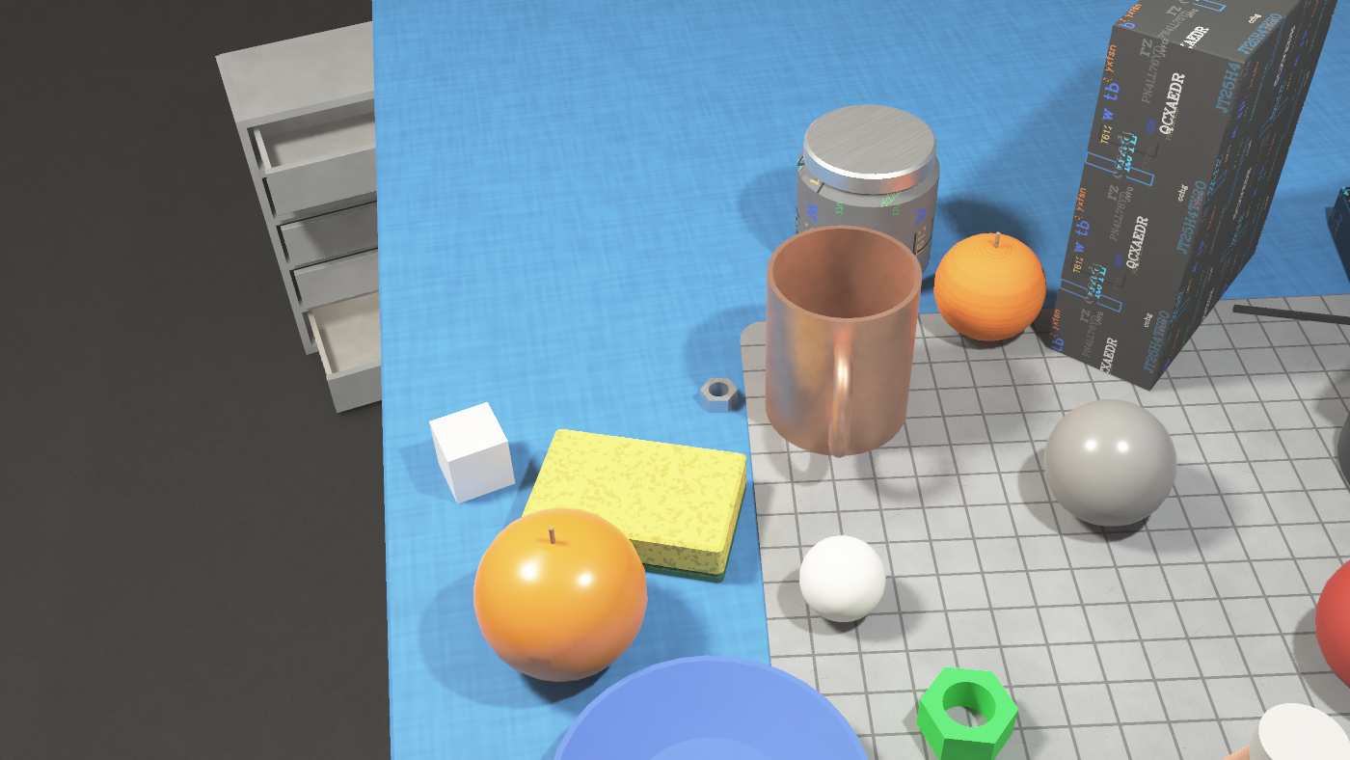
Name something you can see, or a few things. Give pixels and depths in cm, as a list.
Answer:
- sponge (650, 497): 70.5 cm
- nut (718, 389): 79.8 cm

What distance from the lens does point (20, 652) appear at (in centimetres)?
172.9

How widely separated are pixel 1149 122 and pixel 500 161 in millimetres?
483

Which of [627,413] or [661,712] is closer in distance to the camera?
[661,712]

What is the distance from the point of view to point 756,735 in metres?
0.621

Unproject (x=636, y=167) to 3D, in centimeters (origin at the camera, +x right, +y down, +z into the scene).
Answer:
(-2.8, -15.6, 97.9)

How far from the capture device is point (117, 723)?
1645mm

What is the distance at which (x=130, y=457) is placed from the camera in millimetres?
1980

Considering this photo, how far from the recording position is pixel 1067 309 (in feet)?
2.592

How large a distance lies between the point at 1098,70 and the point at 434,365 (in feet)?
1.912

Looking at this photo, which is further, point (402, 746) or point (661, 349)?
point (661, 349)

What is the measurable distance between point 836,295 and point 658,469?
0.155 m

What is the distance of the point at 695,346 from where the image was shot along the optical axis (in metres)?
0.833

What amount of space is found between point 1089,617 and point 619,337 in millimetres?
332

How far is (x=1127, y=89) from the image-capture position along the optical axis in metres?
0.684

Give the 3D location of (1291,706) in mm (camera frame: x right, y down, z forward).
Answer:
(217, 115, 469)

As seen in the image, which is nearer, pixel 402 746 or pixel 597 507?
pixel 402 746

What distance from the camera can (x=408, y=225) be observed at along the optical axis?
3.075 feet
